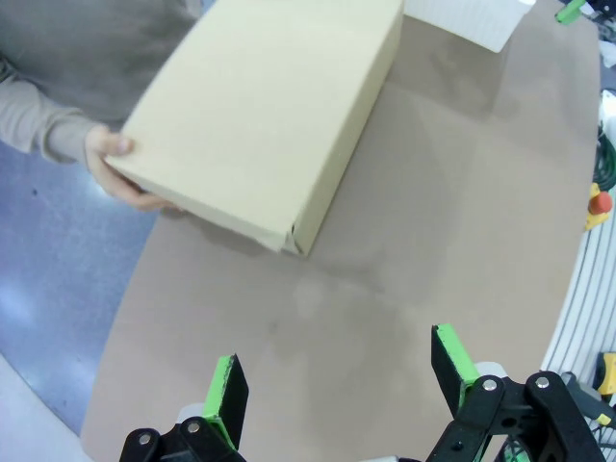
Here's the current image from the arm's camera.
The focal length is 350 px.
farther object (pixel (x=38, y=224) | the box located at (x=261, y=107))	pixel (x=38, y=224)
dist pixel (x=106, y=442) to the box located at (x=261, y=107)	56 cm
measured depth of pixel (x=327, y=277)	45 cm
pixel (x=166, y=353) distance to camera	45 cm
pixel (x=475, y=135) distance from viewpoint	46 cm
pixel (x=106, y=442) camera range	44 cm
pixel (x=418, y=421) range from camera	41 cm
